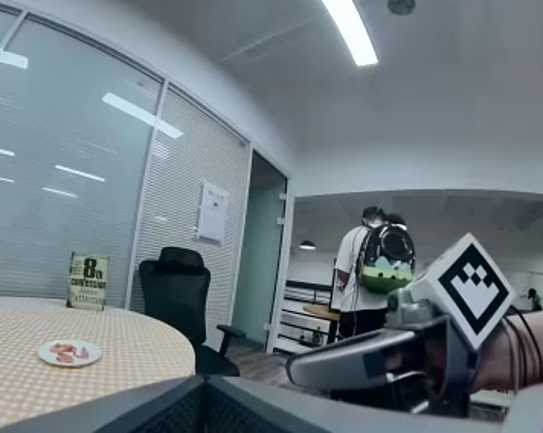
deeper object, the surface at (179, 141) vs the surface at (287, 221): The surface at (287, 221)
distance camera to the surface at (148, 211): 1.4 metres
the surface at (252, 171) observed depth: 3.0 metres
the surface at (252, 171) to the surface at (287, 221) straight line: 0.8 metres
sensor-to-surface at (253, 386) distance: 0.1 metres
